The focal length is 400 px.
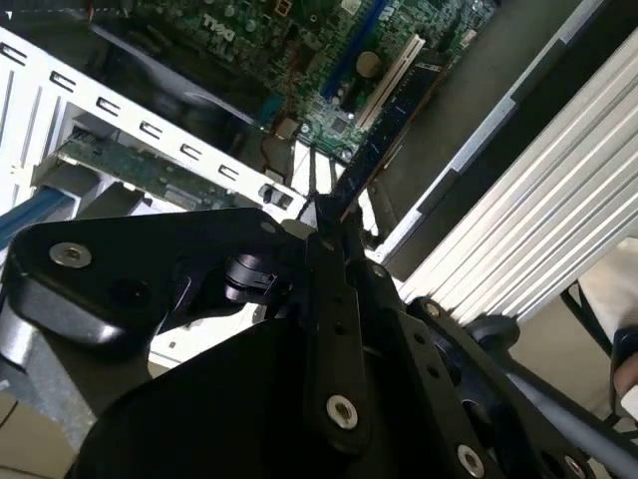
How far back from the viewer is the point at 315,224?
0.452ft

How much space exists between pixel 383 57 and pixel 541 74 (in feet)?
0.532

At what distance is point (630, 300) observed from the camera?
700 millimetres

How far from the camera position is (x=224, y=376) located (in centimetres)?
6.9

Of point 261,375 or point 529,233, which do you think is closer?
point 261,375

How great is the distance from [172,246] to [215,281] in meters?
0.019

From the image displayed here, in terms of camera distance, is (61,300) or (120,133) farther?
(120,133)

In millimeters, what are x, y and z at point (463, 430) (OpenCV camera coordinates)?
(25, 34, 68)

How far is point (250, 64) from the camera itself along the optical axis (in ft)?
1.087

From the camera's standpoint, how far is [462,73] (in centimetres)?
31.9

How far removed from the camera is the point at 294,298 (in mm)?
100

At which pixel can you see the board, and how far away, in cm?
(384, 124), 15.0 cm

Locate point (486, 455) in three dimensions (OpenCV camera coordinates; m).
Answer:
(0.028, 0.036, 0.066)

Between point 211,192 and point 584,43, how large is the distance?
29.3 centimetres

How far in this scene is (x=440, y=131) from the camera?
0.309 metres

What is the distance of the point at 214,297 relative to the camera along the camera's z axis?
10.0cm

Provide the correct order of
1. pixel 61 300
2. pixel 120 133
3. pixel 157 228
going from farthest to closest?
pixel 120 133 > pixel 157 228 > pixel 61 300

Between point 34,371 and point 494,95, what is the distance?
0.281m
